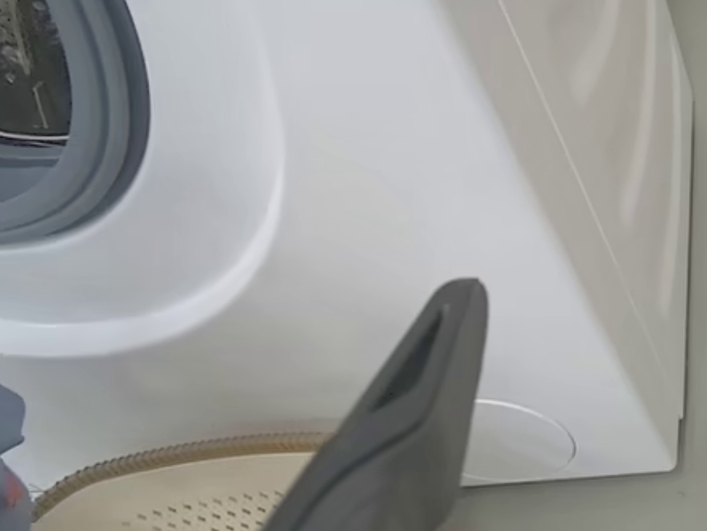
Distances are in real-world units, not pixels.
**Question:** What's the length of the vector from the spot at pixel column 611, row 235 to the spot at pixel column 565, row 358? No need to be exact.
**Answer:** about 7 centimetres

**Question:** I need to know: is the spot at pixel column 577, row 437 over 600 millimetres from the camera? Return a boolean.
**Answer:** false

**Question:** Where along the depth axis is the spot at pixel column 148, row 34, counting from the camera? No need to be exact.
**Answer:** about 36 centimetres

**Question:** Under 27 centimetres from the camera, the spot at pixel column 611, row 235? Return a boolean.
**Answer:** false

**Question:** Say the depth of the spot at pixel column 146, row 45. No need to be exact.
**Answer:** about 36 centimetres

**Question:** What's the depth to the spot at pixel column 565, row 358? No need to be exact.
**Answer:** about 41 centimetres

